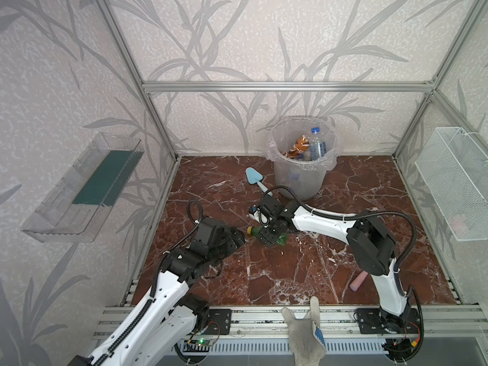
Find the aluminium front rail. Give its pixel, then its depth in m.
(335, 319), 0.766 m
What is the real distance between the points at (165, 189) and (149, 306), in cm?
78.5
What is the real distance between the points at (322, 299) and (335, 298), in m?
0.042
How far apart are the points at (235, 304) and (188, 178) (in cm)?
62.4
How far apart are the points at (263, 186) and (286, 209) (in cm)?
41.8
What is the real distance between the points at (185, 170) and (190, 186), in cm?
11.8
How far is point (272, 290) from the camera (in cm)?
81.7
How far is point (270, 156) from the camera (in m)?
0.900
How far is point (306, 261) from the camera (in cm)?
88.4
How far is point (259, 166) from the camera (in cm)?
119.9
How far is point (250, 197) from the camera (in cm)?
108.2
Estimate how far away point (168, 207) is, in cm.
103.8
